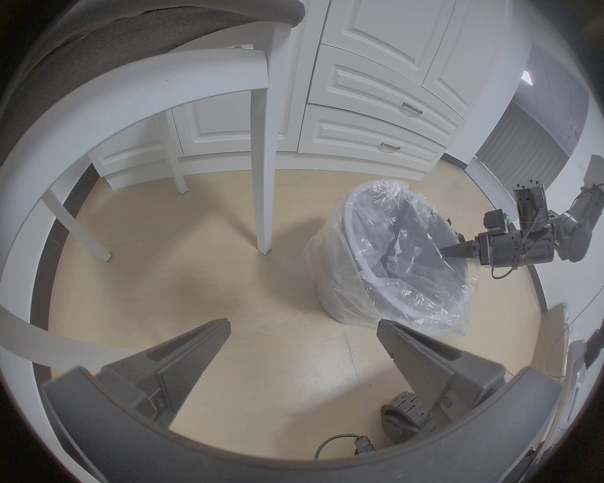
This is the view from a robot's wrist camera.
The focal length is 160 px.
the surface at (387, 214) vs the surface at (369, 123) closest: the surface at (387, 214)
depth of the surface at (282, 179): 58.7 centimeters
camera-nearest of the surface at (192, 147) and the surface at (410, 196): the surface at (410, 196)
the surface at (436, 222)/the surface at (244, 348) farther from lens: the surface at (244, 348)
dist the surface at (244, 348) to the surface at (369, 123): 77.7 centimeters
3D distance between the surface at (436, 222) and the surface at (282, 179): 51.1 centimeters
